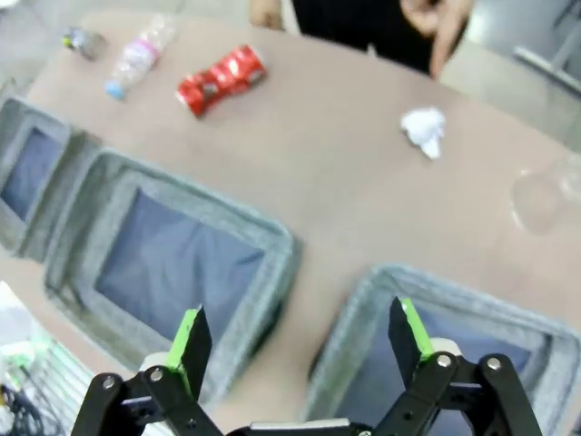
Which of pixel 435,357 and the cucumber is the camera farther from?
cucumber not found
